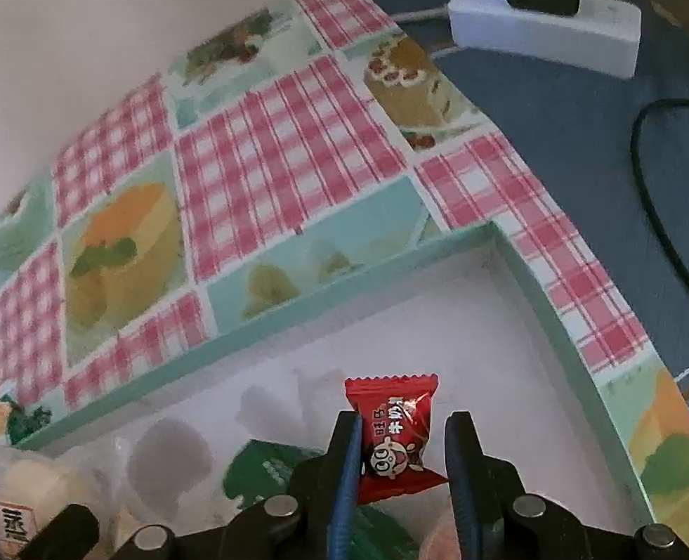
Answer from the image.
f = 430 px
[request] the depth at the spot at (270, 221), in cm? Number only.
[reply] 21.8
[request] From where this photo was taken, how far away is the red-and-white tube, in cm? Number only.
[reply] red-and-white tube not found
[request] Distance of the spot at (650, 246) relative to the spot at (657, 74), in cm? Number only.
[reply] 12.7
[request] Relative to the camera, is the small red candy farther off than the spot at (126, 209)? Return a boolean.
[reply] false
